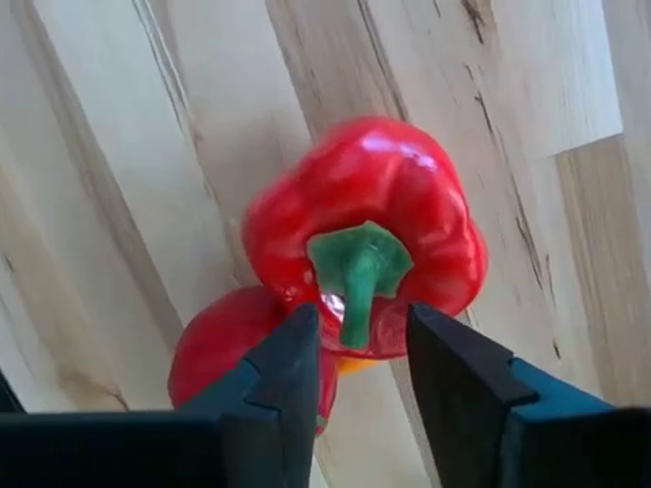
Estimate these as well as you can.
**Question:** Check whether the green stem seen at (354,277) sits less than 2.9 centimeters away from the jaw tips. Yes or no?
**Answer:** yes

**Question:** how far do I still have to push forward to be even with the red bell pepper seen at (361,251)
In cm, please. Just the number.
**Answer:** 2

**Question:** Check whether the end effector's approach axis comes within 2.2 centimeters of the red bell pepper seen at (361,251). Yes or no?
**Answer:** yes

